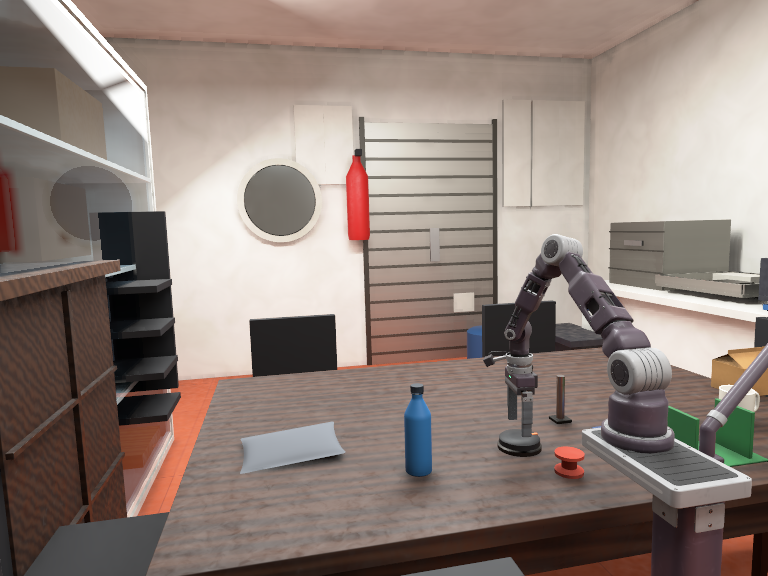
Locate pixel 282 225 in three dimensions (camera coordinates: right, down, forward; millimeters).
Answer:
(-979, -603, 4927)

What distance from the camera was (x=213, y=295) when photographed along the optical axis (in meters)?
4.926

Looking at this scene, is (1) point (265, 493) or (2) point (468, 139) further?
(2) point (468, 139)

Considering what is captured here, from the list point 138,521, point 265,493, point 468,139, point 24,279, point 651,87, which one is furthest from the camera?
point 468,139

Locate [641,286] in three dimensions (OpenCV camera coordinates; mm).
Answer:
(1967, -11, 3901)

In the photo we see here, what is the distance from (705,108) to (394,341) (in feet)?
11.172

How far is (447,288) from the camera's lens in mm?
5394

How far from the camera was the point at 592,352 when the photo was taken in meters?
2.376

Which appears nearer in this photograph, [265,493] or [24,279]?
[265,493]

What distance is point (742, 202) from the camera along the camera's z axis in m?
3.804

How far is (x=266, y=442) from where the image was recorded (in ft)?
4.574

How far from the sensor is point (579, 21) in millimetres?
4454

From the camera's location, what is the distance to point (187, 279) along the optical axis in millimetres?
4861

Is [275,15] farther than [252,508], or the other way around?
[275,15]

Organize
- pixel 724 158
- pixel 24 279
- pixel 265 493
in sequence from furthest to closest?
pixel 724 158
pixel 24 279
pixel 265 493

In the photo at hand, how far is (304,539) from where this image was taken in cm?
99.9

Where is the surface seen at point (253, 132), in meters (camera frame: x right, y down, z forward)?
(-1.237, -1.474, 4.843)

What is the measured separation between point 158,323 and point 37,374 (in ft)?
3.822

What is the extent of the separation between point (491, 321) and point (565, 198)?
3280 millimetres

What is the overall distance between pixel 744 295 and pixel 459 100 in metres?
3.255

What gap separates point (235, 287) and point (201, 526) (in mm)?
4080

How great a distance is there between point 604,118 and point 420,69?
6.519 ft

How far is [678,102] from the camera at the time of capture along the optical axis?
4.348 metres
